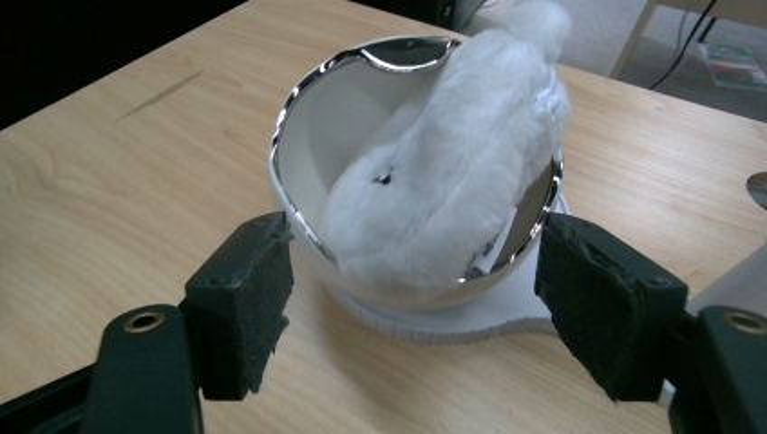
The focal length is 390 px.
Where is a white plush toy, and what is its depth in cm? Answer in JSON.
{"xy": [427, 192], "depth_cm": 12.0}
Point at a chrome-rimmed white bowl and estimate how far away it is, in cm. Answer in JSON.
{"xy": [348, 94], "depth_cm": 20.7}
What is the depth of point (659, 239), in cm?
25.3
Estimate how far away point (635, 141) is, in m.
0.310
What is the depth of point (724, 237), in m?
0.253
